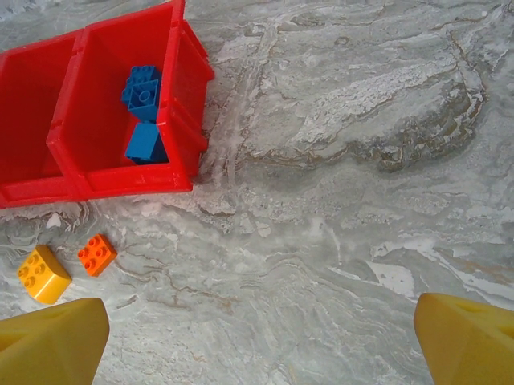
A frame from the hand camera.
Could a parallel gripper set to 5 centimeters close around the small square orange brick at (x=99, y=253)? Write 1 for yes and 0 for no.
1
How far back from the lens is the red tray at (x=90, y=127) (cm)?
31.6
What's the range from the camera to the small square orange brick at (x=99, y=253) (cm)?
31.3
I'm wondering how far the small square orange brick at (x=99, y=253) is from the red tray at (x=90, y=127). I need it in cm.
12.7
